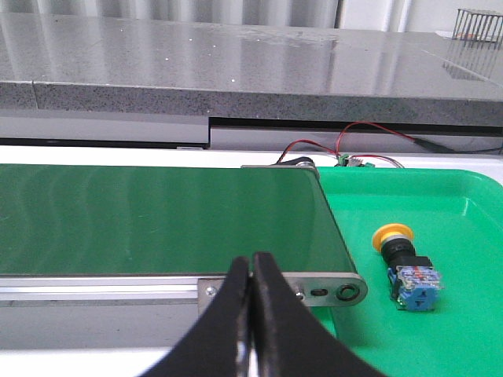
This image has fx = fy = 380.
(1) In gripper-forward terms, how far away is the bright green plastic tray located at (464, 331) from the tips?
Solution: The bright green plastic tray located at (464, 331): 139 millimetres.
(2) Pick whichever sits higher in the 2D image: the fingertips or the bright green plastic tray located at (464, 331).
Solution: In the 2D image, the fingertips appear higher than the bright green plastic tray located at (464, 331).
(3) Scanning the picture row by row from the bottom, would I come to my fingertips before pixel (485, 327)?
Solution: Nope.
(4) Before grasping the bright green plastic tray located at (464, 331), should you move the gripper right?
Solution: Yep.
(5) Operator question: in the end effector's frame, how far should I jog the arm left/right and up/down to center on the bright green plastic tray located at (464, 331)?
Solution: To line the gripper up with the bright green plastic tray located at (464, 331) in its own frame, it should move 163 millimetres right and 143 millimetres down.
